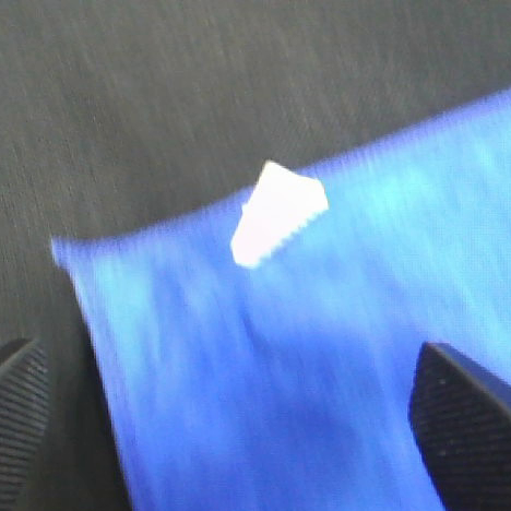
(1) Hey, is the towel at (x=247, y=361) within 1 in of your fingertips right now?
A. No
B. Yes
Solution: A
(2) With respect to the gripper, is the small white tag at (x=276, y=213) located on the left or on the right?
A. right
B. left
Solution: A
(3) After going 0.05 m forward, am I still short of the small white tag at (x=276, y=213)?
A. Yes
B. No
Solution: A
